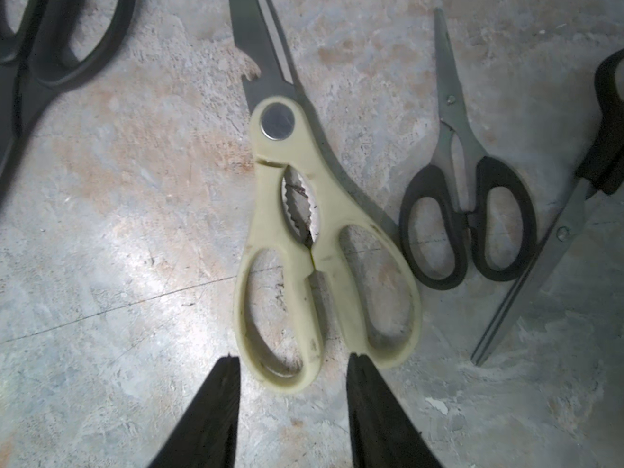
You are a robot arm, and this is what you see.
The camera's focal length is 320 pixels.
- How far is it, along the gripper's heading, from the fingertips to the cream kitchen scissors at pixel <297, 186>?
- Looking down the gripper's axis, the fingertips are behind the cream kitchen scissors at pixel <297, 186> by 0.072 meters.
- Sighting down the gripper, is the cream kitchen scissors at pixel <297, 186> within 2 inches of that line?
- yes
